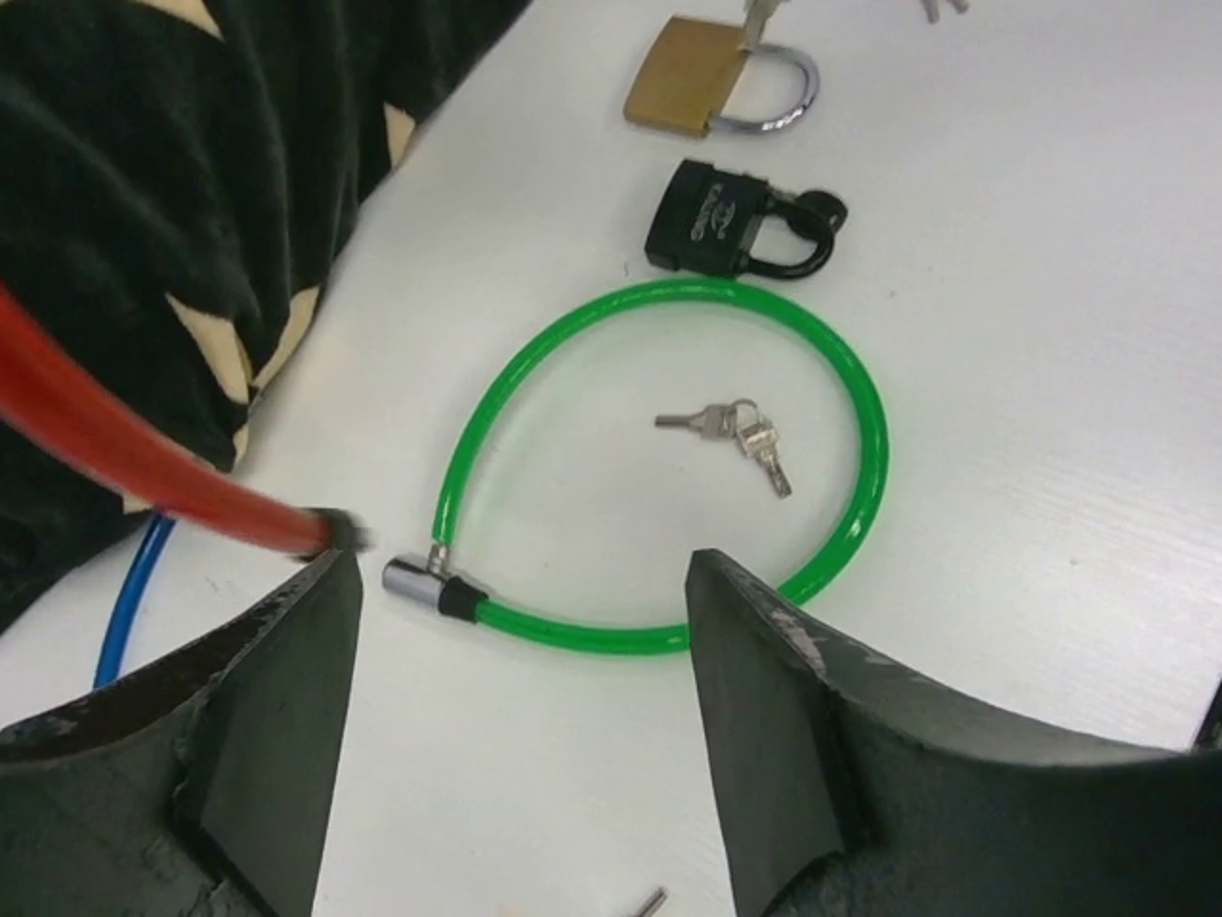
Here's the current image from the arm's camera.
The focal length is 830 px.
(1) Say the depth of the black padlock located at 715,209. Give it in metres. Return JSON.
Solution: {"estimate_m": 0.42}
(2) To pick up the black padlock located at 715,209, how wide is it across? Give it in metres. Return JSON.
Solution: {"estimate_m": 0.05}
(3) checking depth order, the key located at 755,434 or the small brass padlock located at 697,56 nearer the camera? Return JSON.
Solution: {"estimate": "key"}
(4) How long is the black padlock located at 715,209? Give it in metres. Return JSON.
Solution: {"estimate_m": 0.09}
